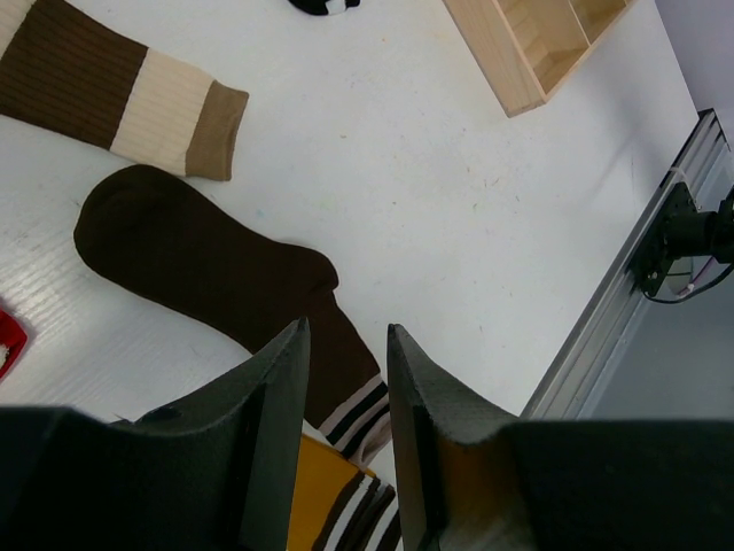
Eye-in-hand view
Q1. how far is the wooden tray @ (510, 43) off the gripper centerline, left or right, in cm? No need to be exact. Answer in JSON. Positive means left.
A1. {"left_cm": -14}

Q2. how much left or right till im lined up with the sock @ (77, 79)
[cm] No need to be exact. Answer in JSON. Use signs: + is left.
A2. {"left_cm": 18}

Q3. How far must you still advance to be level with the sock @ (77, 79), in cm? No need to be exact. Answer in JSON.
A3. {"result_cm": 19}

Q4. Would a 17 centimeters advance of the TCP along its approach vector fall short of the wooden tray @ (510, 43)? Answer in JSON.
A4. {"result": true}

